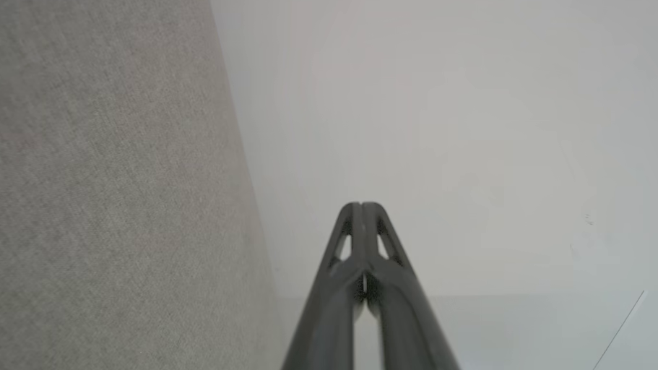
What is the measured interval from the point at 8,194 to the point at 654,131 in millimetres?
666

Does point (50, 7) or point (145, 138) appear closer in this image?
point (50, 7)

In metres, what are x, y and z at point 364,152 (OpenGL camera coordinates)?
(0.054, 0.051, -0.536)

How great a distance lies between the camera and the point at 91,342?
20.2cm

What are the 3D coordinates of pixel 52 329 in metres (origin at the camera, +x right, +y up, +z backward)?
(-0.129, -0.067, -0.179)

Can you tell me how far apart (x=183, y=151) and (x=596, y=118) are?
518 millimetres

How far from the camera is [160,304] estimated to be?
260 millimetres

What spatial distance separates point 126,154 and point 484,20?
0.403 metres

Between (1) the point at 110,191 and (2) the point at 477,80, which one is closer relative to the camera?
(1) the point at 110,191

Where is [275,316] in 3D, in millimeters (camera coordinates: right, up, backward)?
(-78, -195, -556)

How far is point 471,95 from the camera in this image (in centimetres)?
46.3

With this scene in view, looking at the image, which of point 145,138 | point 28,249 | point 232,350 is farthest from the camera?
point 232,350

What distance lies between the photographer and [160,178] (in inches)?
10.20

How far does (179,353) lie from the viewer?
0.932 feet

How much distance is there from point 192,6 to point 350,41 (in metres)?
0.200

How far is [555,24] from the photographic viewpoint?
1.297ft

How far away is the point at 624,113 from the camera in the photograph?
44.2 centimetres

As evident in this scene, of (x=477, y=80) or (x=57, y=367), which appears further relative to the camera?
(x=477, y=80)

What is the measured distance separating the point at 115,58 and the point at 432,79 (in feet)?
1.191

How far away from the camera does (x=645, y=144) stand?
1.515 feet

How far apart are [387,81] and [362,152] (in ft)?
0.385

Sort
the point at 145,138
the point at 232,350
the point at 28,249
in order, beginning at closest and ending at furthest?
the point at 28,249 < the point at 145,138 < the point at 232,350

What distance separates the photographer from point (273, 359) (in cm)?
53.0
